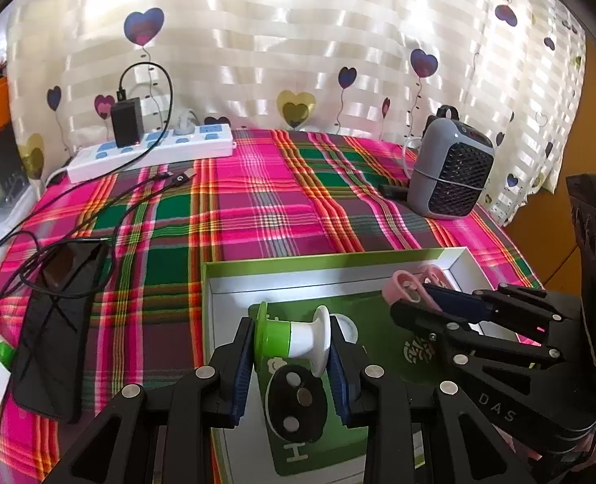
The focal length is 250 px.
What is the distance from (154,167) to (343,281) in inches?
10.89

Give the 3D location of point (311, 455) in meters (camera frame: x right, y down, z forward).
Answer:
(0.009, 0.120, 0.104)

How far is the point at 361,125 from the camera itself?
0.46 meters

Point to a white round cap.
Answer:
[347,329]

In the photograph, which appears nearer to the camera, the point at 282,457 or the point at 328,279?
the point at 282,457

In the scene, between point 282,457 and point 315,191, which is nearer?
point 282,457

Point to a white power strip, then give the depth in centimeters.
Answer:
(156, 153), 28.2 centimeters

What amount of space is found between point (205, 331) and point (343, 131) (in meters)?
0.46

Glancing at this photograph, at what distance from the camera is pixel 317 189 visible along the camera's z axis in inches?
11.66

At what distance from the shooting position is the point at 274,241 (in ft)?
0.72

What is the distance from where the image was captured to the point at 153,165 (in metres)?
0.29

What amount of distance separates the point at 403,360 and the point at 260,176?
9.85 inches

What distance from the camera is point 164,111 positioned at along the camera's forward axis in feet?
1.11

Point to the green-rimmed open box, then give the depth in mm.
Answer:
(328, 260), 173 mm

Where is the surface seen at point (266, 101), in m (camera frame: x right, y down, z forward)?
(-0.052, -0.243, 0.383)

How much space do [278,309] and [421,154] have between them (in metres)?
0.23

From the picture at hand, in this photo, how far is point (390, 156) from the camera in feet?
1.44

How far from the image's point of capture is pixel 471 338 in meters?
0.09

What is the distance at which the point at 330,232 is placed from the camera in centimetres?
24.3
